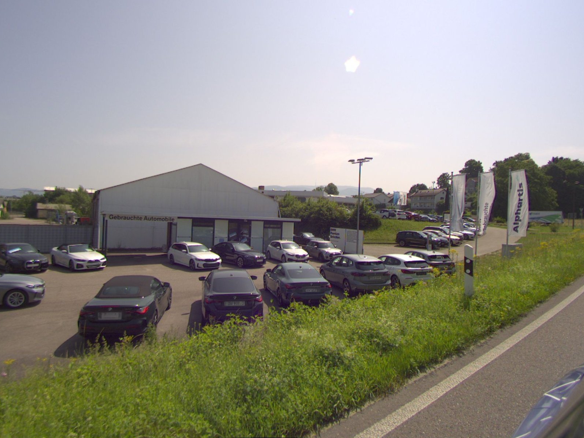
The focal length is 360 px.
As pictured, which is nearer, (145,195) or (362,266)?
(362,266)

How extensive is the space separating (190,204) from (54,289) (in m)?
18.9

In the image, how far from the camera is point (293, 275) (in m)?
13.0

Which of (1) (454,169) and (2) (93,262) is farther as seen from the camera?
(1) (454,169)

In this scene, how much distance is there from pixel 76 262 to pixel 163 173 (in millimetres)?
13834

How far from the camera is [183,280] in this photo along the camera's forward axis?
57.9 ft

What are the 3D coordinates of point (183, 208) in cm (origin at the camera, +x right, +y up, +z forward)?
(-1000, 95, 3262)

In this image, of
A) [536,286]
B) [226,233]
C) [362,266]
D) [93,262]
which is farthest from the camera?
[226,233]

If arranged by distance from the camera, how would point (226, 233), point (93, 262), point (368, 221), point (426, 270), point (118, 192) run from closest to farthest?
point (426, 270) → point (93, 262) → point (226, 233) → point (118, 192) → point (368, 221)

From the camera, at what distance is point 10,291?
1156cm

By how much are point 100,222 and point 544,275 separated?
29864 mm

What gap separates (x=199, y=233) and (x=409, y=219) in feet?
113

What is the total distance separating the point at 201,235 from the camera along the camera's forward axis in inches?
1061

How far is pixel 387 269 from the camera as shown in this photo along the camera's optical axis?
49.4 ft

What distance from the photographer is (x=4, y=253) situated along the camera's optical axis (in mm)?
18706

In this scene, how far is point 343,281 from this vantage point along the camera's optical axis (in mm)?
15891

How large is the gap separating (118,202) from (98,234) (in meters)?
3.49

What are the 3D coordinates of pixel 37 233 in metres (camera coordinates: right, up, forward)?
(-19.10, -1.06, 25.87)

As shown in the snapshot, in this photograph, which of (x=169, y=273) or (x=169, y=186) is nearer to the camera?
(x=169, y=273)

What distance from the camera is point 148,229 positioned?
31.1 meters

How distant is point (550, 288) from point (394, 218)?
4315 cm

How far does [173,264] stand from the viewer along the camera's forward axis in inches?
913

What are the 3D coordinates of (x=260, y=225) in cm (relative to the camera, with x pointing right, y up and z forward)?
(-258, -53, 2940)
